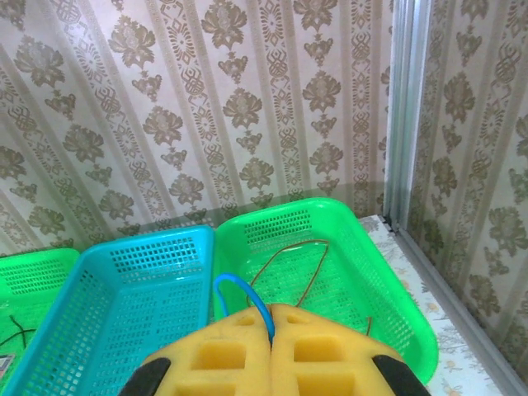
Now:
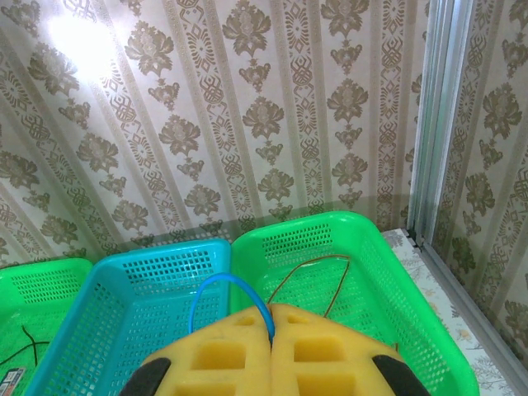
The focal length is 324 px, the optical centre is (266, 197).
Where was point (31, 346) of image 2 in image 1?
[20, 333]
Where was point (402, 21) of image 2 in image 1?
[369, 17]
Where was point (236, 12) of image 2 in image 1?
[214, 8]
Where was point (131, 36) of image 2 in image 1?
[114, 30]
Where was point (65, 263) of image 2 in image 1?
[53, 253]
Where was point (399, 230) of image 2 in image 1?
[376, 216]
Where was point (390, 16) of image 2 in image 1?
[358, 11]
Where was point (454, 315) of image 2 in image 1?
[423, 290]
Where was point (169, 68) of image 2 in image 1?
[151, 60]
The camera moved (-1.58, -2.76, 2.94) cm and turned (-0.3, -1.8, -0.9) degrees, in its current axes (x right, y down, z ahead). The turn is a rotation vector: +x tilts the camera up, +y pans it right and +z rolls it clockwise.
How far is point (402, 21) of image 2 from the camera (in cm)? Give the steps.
Same point in image 1: (369, 17)
Lens distortion: small
Without the rotation = (369, 17) rotated by (0.3, 1.8, 0.9) degrees = (384, 15)
Disparity in x = 384 − 402 = -18 px
Pixels from centre = 384 − 266 = 118 px
Depth = (focal length × move right − pixels from centre × move ahead) ÷ disparity = (324 × (-1.58) − 118 × 2.94) ÷ (-18) = (-511.92 − 346.92) ÷ (-18) = -858.84 ÷ (-18) = 47.7 cm
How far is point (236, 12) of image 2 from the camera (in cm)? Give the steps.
Same point in image 1: (214, 8)
Lens distortion: small
Without the rotation = (214, 8) rotated by (0.3, 1.8, 0.9) degrees = (227, 6)
Disparity in x = 227 − 236 = -9 px, too small to triangulate
Depth ≈ 44.0 cm
